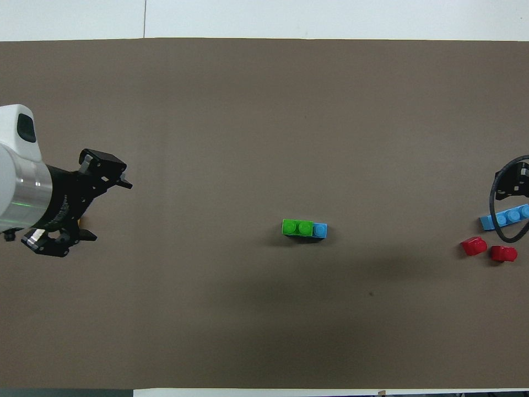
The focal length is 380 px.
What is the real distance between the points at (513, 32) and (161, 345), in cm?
108.7
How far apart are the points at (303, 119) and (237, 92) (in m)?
0.17
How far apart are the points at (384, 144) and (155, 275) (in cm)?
59.7
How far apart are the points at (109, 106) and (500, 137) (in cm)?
91.2
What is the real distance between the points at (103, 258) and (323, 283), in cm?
49.1
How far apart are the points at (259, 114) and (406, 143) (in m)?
0.35
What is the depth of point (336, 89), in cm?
88.8
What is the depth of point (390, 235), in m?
0.85
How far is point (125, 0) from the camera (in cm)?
91.6
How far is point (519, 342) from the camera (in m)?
0.82
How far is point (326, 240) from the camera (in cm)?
84.5
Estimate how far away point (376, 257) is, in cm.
84.4
